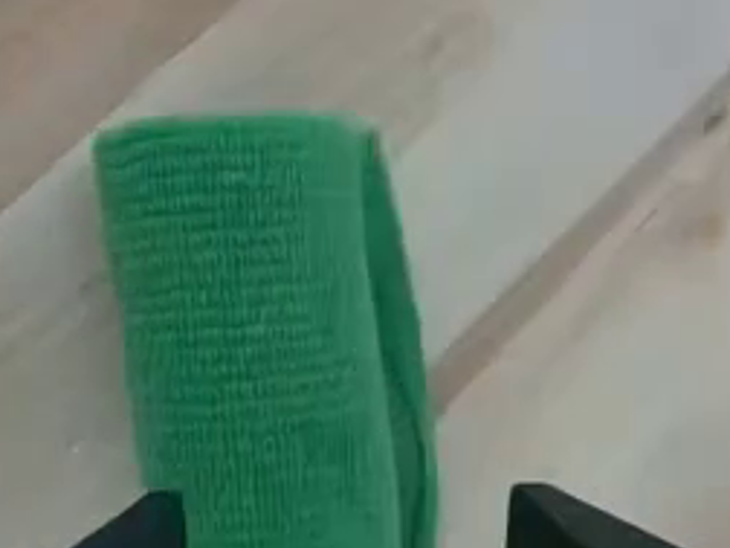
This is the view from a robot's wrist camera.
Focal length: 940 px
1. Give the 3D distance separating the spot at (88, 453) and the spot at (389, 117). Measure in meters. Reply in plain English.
From the spot at (88, 453) to the spot at (389, 117) it is 0.090m.
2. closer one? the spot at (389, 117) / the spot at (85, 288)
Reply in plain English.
Of the spot at (389, 117) and the spot at (85, 288), the camera is closer to the spot at (85, 288).
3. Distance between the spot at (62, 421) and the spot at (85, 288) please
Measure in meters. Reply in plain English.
distance from the spot at (62, 421) to the spot at (85, 288) is roughly 0.025m
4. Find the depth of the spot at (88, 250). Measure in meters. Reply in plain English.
Seen from the camera, the spot at (88, 250) lies at a depth of 0.169m.
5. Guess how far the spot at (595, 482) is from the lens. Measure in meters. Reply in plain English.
The image puts the spot at (595, 482) at a depth of 0.213m.
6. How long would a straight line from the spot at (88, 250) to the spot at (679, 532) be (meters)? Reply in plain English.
Measured point to point, the spot at (88, 250) and the spot at (679, 532) are 0.149m apart.
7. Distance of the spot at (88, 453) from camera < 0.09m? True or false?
false
